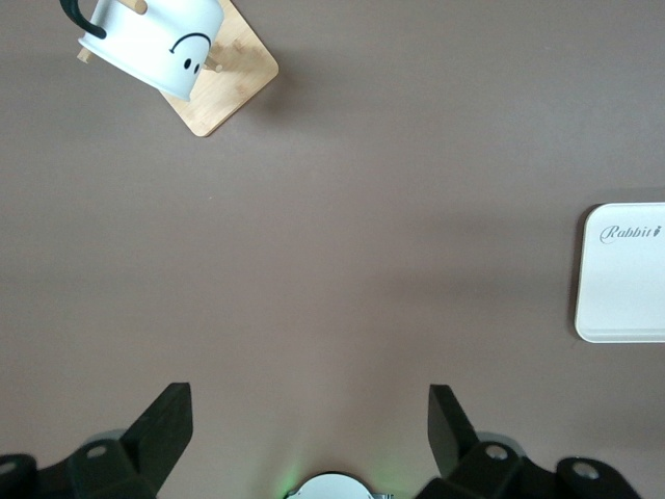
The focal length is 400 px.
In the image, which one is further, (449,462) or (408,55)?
(408,55)

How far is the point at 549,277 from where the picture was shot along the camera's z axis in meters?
0.62

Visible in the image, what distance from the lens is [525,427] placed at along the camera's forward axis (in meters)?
0.68

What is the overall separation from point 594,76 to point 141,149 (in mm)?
673

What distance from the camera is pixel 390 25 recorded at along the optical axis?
56.3cm

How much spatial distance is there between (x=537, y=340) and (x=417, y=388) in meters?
0.21

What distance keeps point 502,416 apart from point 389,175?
1.465 feet

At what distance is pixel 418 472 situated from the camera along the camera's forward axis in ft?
2.31

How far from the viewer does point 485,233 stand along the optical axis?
2.021ft

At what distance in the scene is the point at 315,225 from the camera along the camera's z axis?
627 millimetres

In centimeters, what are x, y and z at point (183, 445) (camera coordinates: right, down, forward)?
(-5.4, 6.8, 14.2)

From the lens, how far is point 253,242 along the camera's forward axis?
25.11 inches

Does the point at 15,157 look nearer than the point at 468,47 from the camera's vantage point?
No

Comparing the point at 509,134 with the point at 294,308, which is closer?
the point at 509,134

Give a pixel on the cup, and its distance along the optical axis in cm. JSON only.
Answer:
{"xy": [156, 43], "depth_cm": 31.7}

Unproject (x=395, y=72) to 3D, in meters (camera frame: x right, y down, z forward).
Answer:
(0.086, -0.261, 0.576)

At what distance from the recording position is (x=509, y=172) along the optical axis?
597mm

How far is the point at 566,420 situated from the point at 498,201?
39.3 cm
